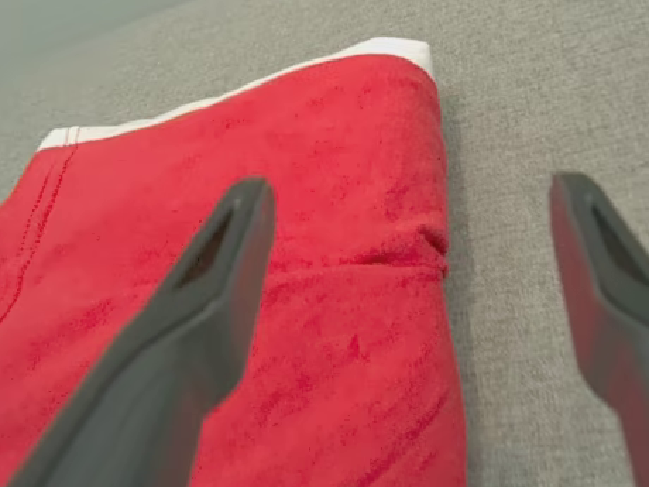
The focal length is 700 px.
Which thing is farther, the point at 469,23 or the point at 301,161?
the point at 469,23

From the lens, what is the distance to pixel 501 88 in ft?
0.816

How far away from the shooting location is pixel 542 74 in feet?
0.800

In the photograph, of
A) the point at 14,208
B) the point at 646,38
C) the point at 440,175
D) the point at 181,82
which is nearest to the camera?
the point at 440,175

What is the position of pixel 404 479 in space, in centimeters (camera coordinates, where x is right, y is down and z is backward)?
(1.8, 5.2, -16.5)

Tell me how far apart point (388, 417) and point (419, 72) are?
113mm

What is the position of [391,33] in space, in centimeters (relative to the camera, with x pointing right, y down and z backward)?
(3.0, -9.3, -29.8)

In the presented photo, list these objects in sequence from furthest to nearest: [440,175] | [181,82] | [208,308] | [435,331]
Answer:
[181,82], [440,175], [435,331], [208,308]

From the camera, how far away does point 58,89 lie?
420 millimetres

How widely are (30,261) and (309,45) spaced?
0.155m

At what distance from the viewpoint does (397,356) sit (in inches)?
6.93

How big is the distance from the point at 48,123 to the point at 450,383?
0.987ft

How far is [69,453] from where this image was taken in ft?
0.231

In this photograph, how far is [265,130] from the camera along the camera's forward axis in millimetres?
227

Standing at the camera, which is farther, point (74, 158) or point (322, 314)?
point (74, 158)

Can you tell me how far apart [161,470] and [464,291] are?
5.83 inches

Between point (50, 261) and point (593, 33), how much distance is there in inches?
8.10

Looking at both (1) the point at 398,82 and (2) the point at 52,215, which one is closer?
(1) the point at 398,82

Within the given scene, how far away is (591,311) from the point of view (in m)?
0.086

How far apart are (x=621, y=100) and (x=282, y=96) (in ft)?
0.373

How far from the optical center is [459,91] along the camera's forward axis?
0.845ft

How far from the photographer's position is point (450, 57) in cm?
27.1

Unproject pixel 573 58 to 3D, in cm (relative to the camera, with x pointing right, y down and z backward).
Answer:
(9.1, -6.7, -24.2)
